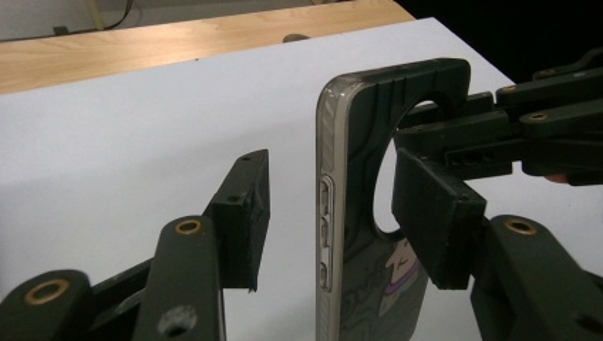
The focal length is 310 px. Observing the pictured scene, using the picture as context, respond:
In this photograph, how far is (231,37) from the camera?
400 millimetres

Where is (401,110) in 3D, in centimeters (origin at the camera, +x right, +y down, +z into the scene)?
(3.0, -1.8, 9.2)

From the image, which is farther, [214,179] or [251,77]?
[251,77]

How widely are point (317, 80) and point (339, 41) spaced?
9.2 centimetres

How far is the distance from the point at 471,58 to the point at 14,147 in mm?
538

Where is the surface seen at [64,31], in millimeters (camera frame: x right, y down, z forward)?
(-997, -586, 1290)

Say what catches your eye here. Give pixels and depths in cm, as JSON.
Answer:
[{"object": "case", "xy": [356, 213], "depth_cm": 9.1}]

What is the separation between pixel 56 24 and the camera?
1305mm

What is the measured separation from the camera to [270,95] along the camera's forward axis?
1.057 ft

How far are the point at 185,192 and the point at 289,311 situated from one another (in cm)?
11.8

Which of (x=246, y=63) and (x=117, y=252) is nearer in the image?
(x=117, y=252)

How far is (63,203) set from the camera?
0.217m

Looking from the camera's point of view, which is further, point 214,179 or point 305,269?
point 214,179

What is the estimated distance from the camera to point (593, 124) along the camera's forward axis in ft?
0.288

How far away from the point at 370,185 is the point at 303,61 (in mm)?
305

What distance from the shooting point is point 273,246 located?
23.1cm

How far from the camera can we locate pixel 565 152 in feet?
0.294

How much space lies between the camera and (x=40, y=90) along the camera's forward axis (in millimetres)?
269
